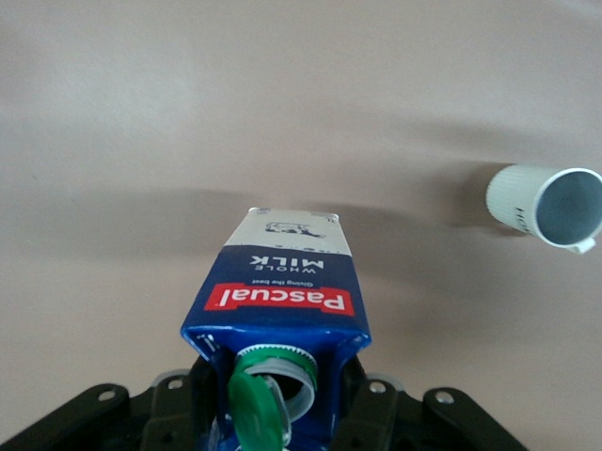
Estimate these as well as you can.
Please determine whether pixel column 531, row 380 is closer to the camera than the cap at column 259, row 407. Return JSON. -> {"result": false}
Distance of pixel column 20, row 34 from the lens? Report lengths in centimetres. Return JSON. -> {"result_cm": 38.7}
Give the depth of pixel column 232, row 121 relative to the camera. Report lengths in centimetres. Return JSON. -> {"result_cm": 42.0}
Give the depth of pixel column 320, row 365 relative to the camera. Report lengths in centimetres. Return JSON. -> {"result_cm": 13.0}
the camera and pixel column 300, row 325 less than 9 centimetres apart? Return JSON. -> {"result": false}
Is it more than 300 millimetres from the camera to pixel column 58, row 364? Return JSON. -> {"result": true}
